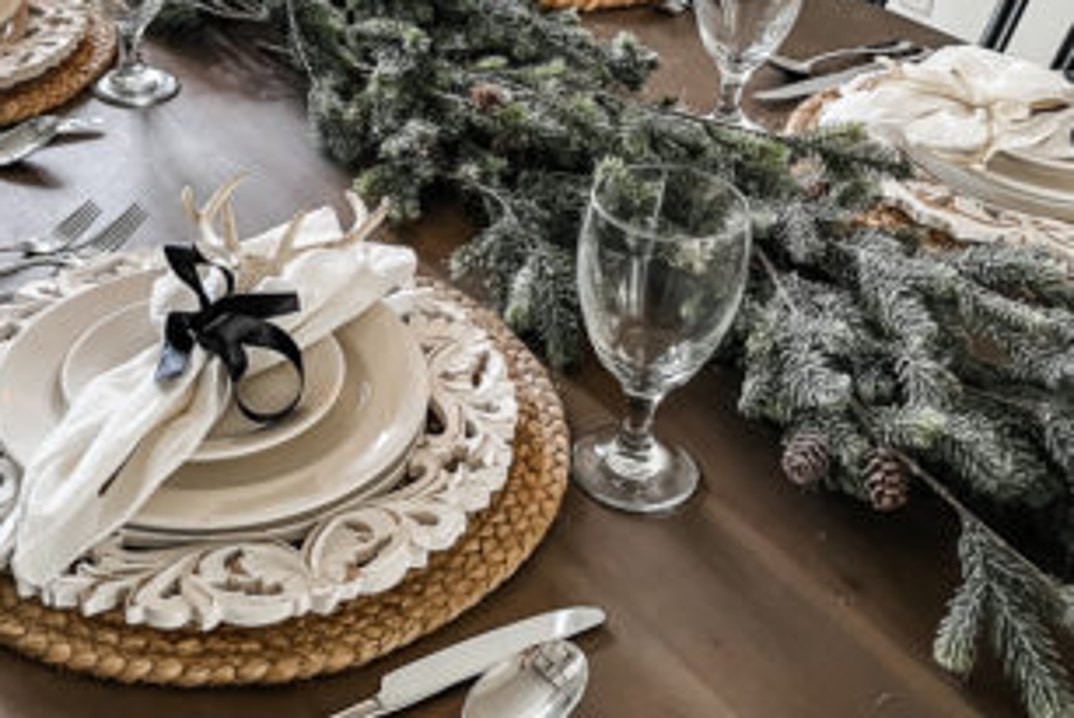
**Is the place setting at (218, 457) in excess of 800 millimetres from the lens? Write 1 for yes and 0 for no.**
1

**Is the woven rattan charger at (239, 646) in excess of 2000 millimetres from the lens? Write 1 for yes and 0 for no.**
0

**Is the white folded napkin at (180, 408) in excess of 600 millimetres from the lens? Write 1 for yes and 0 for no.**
1

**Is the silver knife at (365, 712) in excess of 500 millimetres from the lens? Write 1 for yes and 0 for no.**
1

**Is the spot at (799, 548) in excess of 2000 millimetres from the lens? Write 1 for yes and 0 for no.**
0

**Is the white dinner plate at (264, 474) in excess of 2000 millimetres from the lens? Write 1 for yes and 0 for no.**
0

